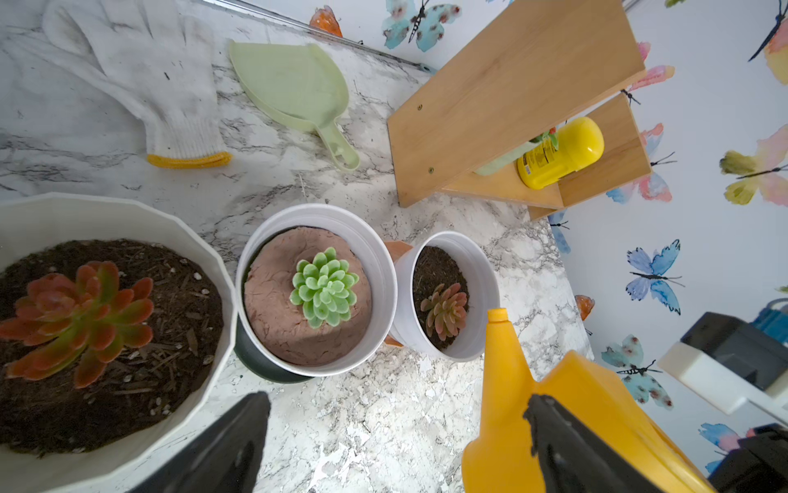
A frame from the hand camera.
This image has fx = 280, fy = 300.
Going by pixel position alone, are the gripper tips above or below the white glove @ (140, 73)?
below

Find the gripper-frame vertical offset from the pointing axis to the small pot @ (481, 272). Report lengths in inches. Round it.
down by 4 in

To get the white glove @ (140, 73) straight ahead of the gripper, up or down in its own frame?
up

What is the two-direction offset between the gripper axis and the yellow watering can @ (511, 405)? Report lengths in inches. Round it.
right by 3 in / down by 4 in

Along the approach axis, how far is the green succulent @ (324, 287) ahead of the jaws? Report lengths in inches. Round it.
about 5 in

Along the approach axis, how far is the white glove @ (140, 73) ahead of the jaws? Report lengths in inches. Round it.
about 10 in

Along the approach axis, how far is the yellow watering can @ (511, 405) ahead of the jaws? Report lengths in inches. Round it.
about 3 in

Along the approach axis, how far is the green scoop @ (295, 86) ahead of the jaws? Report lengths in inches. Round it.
about 15 in

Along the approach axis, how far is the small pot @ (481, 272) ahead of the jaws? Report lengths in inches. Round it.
about 9 in

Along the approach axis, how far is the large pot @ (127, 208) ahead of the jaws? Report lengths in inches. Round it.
about 4 in

